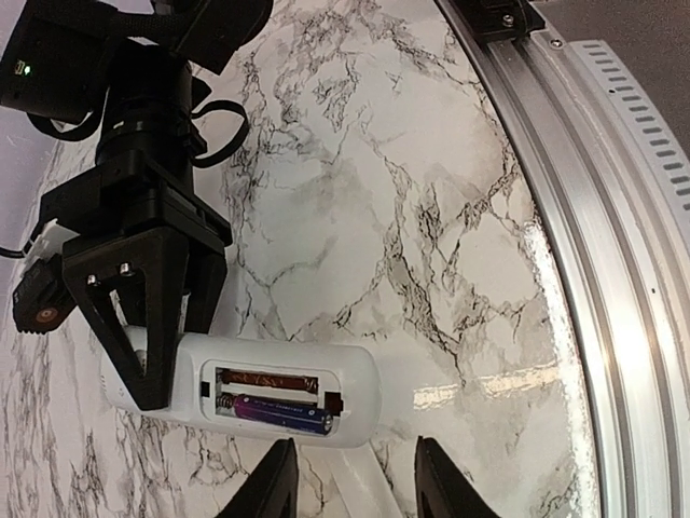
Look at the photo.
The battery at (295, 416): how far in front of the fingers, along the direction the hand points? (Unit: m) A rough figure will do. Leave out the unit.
0.04
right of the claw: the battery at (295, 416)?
no
